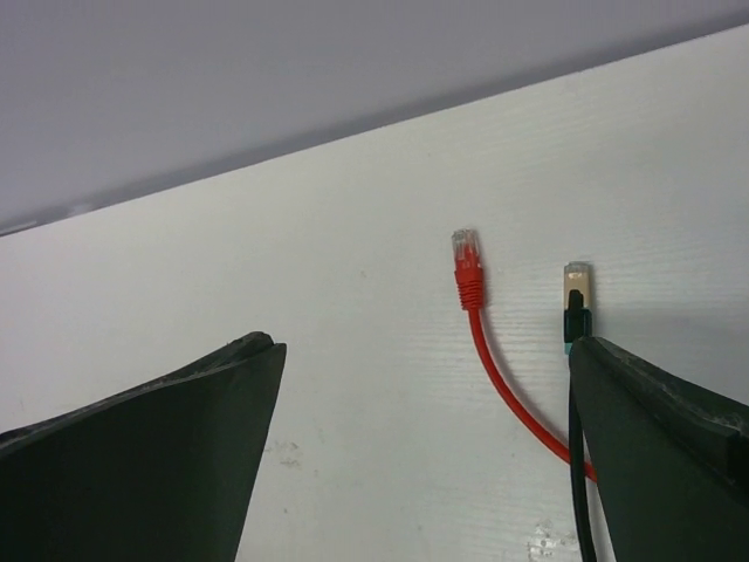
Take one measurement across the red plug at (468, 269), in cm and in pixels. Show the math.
Physical size: about 4.5 cm
Edges: (465, 229), (472, 310)
Size in pixels = sqrt((472 - 465)^2 + (310 - 229)^2) = 81 px
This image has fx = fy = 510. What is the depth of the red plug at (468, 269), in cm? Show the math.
Depth = focal length * physical size / size in pixels = 510 * 4.5 / 81 = 28.3 cm
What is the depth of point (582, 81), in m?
0.26
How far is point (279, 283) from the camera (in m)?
0.36
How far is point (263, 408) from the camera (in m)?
0.13
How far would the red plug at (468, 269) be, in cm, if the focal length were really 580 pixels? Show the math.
Depth = focal length * physical size / size in pixels = 580 * 4.5 / 81 = 32.2 cm
